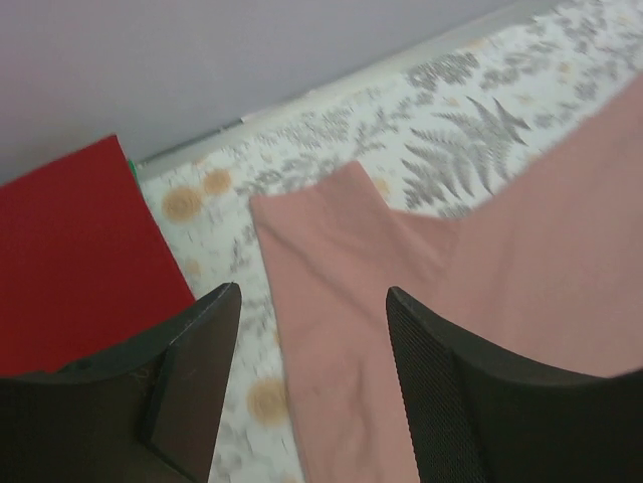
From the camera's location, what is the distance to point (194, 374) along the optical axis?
9.6cm

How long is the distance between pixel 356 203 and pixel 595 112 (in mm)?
265

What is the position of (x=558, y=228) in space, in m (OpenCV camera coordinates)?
(0.227, -0.015, 0.362)

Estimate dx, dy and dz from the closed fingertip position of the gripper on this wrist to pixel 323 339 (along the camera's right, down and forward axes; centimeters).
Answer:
(1.0, 6.4, 19.2)

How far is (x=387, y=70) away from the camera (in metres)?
0.424

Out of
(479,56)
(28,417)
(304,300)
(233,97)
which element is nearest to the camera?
(28,417)

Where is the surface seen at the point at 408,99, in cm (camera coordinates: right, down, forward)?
(9.9, -15.2, 41.1)

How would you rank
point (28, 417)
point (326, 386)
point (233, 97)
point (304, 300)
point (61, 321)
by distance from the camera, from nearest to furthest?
1. point (28, 417)
2. point (61, 321)
3. point (326, 386)
4. point (304, 300)
5. point (233, 97)

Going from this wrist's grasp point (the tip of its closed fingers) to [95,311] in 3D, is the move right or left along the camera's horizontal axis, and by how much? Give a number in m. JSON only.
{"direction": "left", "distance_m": 0.157}

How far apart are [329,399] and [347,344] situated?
0.048 m

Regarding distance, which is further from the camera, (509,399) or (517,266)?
(517,266)

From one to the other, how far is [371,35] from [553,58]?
20.0cm

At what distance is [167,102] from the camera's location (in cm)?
36.2

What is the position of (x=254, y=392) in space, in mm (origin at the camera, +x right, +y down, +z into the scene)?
(-50, 124, 331)

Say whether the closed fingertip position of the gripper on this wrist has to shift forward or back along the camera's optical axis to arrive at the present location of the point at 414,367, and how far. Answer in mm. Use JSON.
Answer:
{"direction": "back", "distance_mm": 45}

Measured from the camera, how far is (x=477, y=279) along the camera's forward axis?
35.2 centimetres

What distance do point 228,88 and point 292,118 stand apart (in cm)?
7.1

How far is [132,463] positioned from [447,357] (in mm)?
62

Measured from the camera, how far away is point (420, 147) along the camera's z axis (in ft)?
1.291

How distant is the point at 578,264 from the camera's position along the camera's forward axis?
1.155 ft

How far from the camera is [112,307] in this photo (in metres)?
0.287

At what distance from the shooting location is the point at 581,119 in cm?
39.5

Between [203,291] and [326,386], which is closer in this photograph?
[326,386]

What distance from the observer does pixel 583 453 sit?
44 mm

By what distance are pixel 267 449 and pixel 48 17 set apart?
347mm

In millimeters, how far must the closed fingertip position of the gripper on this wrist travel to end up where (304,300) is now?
206

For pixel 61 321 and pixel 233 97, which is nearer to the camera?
pixel 61 321
